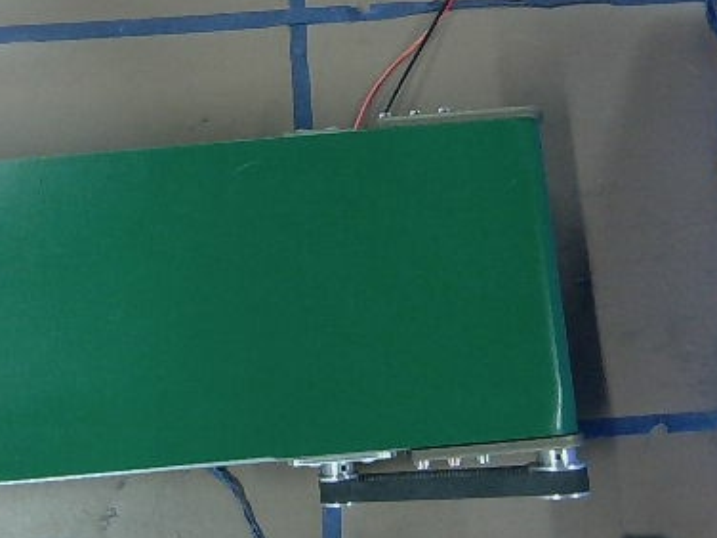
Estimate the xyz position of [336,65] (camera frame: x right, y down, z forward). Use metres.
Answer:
(-0.012, -0.115, 0.499)

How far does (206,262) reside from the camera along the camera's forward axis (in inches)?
16.16

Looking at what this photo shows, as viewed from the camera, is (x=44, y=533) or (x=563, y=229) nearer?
(x=44, y=533)

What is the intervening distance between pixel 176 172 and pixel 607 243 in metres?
0.241

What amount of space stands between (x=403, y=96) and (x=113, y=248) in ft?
0.622

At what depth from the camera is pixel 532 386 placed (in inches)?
16.42

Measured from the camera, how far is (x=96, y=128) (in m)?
0.483

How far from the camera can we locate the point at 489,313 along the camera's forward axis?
420 mm

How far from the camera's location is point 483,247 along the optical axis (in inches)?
16.64

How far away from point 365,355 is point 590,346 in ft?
0.483

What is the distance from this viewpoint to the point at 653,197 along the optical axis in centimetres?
50.6

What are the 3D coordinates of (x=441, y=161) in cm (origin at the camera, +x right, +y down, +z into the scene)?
(3.9, -5.1, 42.3)

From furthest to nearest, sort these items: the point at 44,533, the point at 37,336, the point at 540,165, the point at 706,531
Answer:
1. the point at 706,531
2. the point at 44,533
3. the point at 540,165
4. the point at 37,336

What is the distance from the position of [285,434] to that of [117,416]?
0.077 meters

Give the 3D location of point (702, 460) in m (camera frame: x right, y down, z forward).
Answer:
(0.182, 0.102, 0.494)

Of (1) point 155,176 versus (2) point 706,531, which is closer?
(1) point 155,176

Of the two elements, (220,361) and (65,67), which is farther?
(65,67)

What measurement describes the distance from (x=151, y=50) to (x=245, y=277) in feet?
0.534

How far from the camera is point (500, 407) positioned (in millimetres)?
414

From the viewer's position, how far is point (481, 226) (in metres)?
0.423

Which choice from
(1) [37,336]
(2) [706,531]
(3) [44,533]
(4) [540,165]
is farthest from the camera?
(2) [706,531]

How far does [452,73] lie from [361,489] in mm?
235

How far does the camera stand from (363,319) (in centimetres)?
41.4
